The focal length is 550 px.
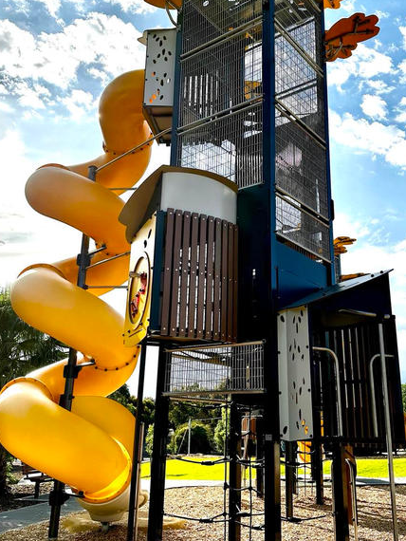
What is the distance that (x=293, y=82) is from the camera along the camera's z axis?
9235 mm

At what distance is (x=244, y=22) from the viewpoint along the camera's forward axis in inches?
366

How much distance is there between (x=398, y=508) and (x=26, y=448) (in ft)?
28.7

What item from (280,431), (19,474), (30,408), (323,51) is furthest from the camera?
(19,474)

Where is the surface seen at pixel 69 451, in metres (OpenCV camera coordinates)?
(-1.97, 2.66, 8.32)

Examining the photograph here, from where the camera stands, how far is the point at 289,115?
8844 mm

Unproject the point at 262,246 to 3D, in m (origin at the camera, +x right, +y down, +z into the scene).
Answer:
(0.86, -0.36, 7.95)

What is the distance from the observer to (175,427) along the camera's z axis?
105 ft

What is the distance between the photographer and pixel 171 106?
967 cm

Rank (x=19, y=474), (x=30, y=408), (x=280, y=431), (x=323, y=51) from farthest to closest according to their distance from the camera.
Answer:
(x=19, y=474), (x=323, y=51), (x=30, y=408), (x=280, y=431)

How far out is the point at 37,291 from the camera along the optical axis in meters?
9.61

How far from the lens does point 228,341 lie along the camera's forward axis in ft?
25.3

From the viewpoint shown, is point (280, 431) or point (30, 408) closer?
point (280, 431)

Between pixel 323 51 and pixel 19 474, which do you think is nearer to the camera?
pixel 323 51

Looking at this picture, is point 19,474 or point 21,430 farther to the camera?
point 19,474

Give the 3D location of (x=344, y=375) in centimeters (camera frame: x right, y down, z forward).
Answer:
(240, 177, 934)

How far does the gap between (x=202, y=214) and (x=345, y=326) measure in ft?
10.3

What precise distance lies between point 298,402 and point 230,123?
177 inches

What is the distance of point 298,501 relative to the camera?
46.7ft

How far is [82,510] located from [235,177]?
362 inches

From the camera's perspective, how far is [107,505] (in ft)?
32.7

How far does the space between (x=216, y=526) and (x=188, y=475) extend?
1174cm

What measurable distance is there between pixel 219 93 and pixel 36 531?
28.4 feet
